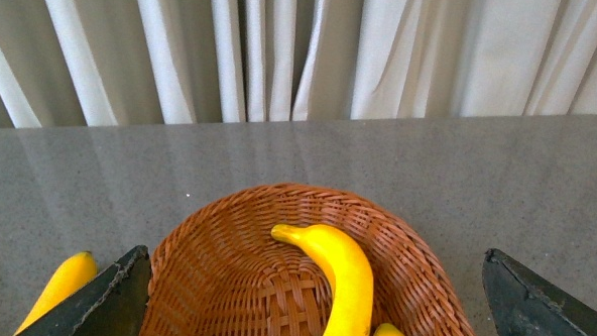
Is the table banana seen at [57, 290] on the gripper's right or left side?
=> Left, no doubt.
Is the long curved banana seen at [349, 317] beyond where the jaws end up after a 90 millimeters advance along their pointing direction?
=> yes
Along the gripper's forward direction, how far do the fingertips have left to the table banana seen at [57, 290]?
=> Looks like 163 millimeters.
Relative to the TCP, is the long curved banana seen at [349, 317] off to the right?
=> yes
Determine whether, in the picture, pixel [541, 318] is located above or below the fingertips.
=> Pixel [541, 318] appears below the fingertips in the picture.
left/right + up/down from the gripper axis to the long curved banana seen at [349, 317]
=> Shift 39 millimeters right and 167 millimeters down.
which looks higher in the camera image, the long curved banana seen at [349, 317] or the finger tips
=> In the camera image, the finger tips appear higher than the long curved banana seen at [349, 317].
